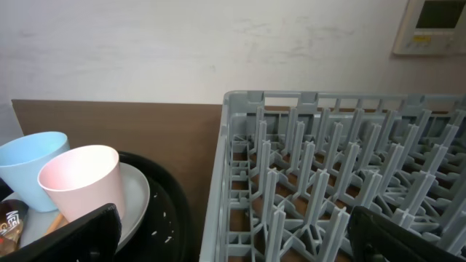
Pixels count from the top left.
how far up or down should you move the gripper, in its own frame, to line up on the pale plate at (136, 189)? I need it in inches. 5.6in down
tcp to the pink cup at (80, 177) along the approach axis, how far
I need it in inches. 6.3in
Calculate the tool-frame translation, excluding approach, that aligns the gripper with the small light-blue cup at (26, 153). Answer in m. 0.265m to the left, 0.081m down
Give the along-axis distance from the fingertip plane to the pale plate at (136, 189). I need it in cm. 19.5cm
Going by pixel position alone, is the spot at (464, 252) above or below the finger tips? below
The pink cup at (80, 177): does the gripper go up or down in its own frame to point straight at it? down
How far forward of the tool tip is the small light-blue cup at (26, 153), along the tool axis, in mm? 189mm
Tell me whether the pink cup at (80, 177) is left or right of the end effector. left
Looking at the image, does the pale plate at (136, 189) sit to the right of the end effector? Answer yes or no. no
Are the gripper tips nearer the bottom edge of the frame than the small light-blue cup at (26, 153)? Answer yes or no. yes
